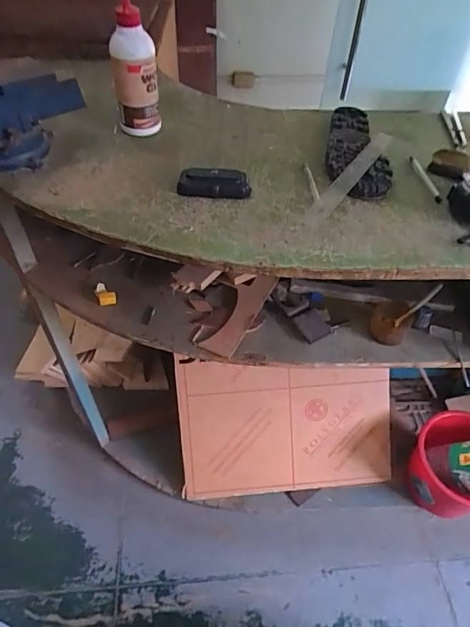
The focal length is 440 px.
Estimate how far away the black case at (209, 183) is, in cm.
66.2
